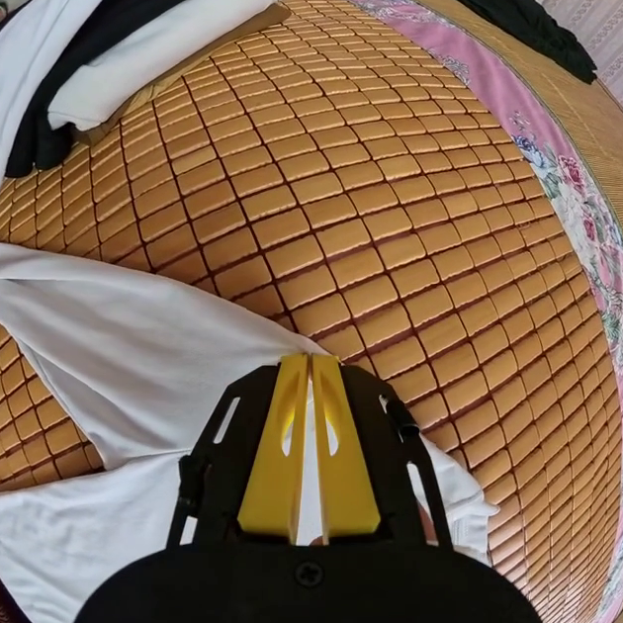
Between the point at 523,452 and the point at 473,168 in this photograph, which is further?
the point at 473,168

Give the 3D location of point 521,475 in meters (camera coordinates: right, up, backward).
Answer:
(0.192, -0.138, -0.176)

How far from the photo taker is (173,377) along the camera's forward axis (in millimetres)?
176

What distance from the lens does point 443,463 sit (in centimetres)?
16.5

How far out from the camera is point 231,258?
19.9cm

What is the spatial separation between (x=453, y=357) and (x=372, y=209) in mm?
133

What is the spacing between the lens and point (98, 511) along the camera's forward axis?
14.7cm

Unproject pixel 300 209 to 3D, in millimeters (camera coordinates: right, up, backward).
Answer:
(-9, 80, -210)

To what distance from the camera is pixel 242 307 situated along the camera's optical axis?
0.191m

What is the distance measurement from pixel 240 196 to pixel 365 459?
0.676 ft

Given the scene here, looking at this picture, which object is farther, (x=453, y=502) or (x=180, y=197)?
(x=180, y=197)

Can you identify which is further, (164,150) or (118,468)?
(164,150)

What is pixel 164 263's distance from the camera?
19.4 cm

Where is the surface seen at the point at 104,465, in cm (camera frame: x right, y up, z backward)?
(-16.6, -11.4, -15.8)

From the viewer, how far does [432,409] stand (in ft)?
0.611

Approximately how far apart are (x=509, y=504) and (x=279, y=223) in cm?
31.3

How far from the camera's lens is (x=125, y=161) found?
0.702 feet

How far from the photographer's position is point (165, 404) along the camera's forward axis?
0.561ft

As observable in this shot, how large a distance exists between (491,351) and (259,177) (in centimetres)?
23.6

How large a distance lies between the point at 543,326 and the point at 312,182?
0.244 meters
